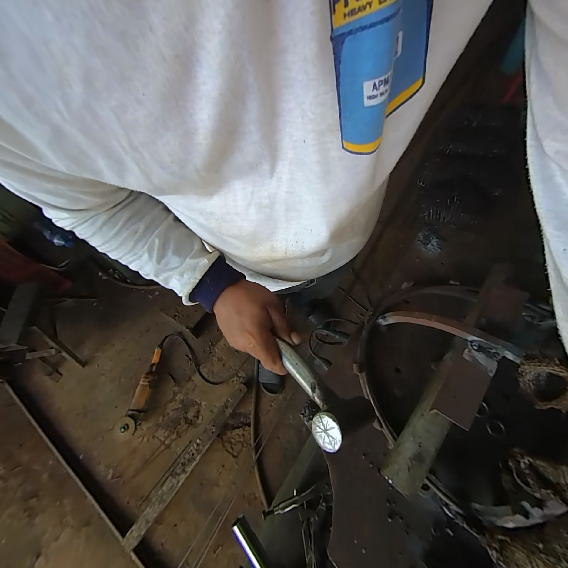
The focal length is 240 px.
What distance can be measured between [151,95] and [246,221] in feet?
0.414

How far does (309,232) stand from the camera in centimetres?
23.4

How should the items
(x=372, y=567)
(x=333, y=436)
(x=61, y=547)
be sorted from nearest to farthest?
(x=333, y=436), (x=372, y=567), (x=61, y=547)

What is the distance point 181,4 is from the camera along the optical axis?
11.4 centimetres

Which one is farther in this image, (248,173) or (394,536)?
(394,536)

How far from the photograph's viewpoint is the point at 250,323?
0.281 metres

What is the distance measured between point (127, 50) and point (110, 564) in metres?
1.453

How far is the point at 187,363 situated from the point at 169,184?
3.605 ft

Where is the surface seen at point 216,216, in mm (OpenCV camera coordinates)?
(-74, -74, 265)

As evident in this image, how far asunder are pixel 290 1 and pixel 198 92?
0.207 feet

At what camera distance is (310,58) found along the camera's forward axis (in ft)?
0.394

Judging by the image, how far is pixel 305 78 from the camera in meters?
0.131

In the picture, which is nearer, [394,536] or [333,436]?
[333,436]

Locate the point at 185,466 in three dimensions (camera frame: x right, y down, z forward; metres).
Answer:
(-0.371, 0.689, 0.907)

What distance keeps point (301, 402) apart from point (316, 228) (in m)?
0.974

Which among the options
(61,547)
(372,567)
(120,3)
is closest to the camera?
(120,3)

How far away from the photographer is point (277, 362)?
0.277 metres

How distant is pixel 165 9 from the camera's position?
115 mm

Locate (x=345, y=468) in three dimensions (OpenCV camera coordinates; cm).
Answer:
(6.9, 20.8, 27.1)

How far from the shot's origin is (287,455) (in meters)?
0.955

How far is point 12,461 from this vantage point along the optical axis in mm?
1022

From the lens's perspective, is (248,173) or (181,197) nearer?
(248,173)

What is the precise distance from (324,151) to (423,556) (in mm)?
385
